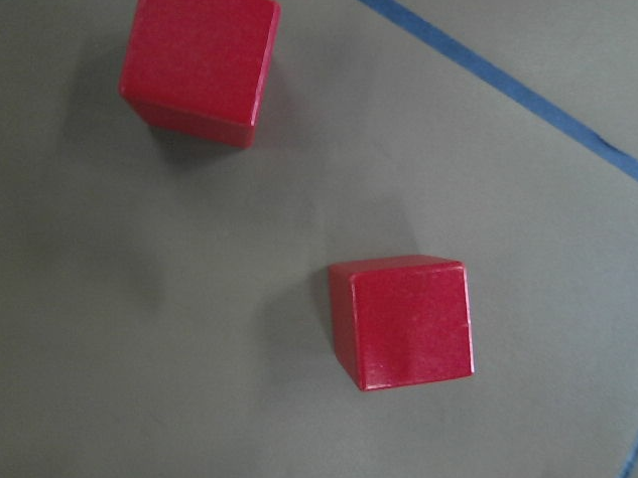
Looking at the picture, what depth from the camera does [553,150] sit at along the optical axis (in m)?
0.255

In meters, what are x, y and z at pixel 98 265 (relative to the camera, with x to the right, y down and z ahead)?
(-0.102, 0.012, 0.218)

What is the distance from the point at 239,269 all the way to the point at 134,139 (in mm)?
78

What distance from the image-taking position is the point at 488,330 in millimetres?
253

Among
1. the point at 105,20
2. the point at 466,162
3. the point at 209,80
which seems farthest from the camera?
the point at 466,162

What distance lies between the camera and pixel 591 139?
0.259 meters

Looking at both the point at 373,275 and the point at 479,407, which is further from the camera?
the point at 479,407

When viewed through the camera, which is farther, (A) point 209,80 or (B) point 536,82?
(B) point 536,82

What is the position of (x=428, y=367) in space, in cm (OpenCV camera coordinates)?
(4.6, 5.4, 19.5)

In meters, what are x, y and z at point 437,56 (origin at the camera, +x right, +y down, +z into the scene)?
(0.061, -0.094, 0.242)

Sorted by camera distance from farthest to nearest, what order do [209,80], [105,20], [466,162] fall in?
[466,162] → [105,20] → [209,80]

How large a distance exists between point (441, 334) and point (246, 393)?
0.333 feet

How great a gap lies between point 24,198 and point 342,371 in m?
0.171

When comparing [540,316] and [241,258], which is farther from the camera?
[540,316]

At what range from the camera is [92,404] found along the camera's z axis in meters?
0.220

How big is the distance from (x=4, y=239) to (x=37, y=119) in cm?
5.6

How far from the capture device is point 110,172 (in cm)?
21.7

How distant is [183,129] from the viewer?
0.210 m

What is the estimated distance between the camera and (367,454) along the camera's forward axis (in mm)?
244

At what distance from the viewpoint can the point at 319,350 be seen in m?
0.237

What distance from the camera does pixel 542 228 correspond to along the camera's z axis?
0.839 feet

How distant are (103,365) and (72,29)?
155 mm

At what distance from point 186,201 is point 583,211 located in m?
0.212
